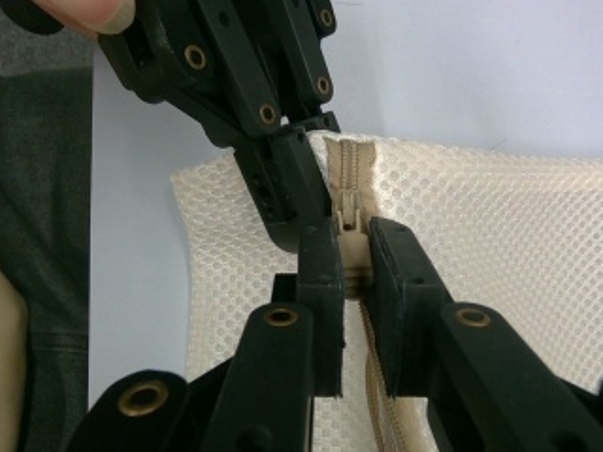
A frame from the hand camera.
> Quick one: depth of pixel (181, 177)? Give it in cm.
About 15.2 cm.
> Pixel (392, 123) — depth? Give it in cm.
Its depth is about 18.3 cm.
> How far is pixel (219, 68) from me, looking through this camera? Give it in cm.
9.5 cm or so.
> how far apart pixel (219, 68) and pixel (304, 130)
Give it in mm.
~29 mm
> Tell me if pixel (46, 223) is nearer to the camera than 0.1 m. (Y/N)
N
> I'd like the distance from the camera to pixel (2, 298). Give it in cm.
About 22.0 cm.
